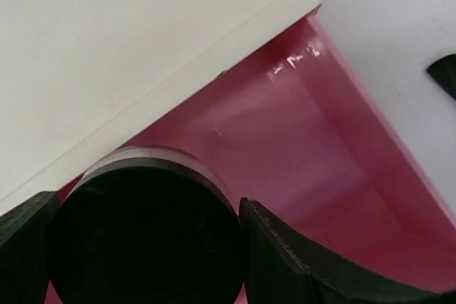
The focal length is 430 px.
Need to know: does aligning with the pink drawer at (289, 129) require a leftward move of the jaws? no
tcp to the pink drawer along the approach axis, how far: 2.9 inches
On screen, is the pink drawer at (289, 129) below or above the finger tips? above
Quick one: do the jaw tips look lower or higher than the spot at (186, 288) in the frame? higher
